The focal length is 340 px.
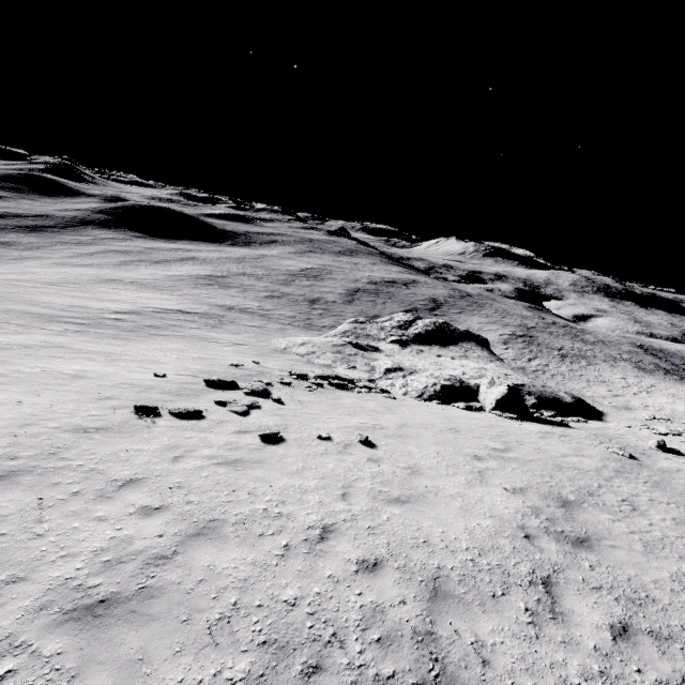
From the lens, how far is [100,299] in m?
35.5

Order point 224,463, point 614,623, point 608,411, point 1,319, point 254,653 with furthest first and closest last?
point 608,411 → point 1,319 → point 224,463 → point 614,623 → point 254,653

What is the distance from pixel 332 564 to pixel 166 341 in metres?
22.2

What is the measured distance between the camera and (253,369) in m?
21.0

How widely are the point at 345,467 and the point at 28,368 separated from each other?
13.2 m

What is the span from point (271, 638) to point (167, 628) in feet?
4.31

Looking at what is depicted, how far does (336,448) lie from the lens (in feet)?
34.1

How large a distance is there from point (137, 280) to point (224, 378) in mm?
48872

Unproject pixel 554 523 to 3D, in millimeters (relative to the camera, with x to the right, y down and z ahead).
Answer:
(5132, 4382, 8273)

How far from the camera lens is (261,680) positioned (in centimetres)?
400

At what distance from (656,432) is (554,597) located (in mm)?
21858

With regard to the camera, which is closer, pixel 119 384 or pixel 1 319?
pixel 119 384

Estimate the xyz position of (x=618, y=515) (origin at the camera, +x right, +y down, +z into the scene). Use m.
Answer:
(7.30, 4.58, 9.07)

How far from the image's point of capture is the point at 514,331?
219ft

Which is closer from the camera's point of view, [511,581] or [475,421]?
[511,581]

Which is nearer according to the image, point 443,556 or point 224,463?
point 443,556

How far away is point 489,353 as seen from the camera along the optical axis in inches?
1580

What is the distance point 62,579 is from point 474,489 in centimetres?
874

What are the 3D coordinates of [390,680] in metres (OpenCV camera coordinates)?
(0.59, 4.21, 4.27)

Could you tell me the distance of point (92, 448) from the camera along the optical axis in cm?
808

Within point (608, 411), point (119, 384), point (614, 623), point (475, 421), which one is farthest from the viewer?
point (608, 411)

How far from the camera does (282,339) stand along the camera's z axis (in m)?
34.0

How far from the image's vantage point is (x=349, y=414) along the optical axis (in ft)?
47.0
